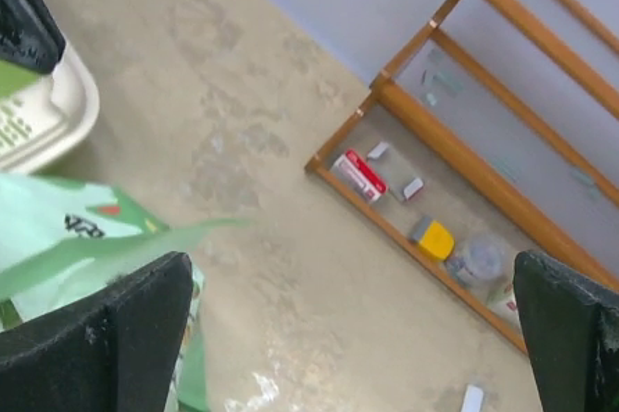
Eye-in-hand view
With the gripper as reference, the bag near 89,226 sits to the left.
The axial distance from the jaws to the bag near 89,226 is 141 mm.
